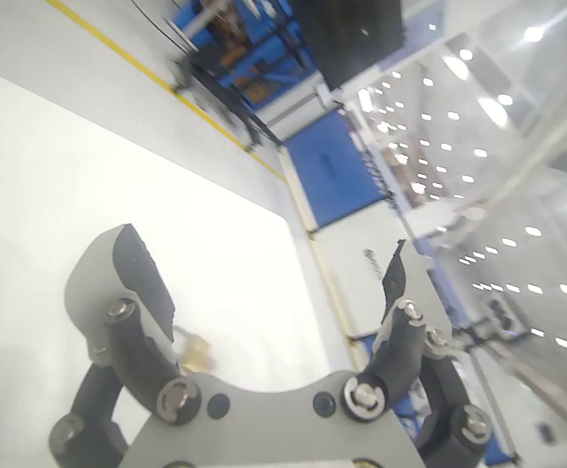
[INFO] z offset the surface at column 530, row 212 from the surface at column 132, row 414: 347.8 cm
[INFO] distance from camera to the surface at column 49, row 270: 23.7 cm
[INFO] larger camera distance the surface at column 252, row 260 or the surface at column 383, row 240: the surface at column 383, row 240
